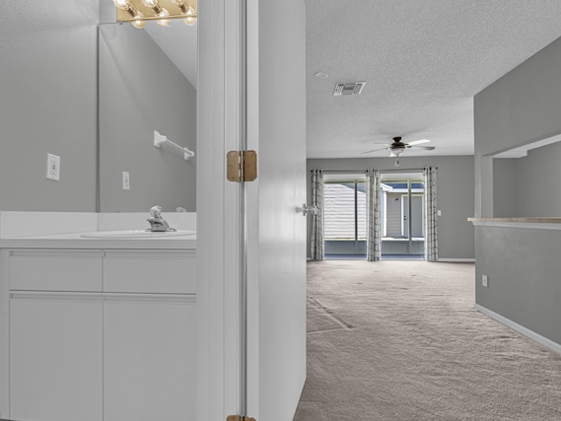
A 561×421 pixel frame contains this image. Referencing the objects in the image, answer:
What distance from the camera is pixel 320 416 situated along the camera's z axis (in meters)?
1.68

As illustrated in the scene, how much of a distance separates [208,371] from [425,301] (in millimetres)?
3647

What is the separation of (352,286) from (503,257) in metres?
2.04

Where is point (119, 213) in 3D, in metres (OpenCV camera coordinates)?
(-0.92, 0.02, 2.04)

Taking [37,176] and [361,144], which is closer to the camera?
[37,176]

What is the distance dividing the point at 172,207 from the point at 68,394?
977mm

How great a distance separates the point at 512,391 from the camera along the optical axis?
1.97 m

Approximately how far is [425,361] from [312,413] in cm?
101

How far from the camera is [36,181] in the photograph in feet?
5.25

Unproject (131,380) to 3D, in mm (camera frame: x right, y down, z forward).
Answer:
(-547, 622, 1313)

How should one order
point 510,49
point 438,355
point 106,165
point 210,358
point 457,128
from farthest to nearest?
point 457,128 > point 510,49 > point 438,355 > point 106,165 > point 210,358

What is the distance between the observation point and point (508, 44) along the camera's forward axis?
2.86 metres

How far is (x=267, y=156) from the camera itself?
1122 millimetres

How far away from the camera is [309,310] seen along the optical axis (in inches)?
142

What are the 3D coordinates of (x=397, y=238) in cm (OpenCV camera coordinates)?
(319, 75, 1003)

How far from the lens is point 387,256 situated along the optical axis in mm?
9311

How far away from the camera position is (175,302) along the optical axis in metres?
1.31

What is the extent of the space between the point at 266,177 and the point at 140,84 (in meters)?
1.44

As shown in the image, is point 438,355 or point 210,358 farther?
point 438,355

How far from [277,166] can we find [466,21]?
215 centimetres

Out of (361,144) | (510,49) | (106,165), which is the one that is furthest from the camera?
(361,144)

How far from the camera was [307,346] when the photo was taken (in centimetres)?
259

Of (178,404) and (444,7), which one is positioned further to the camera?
(444,7)
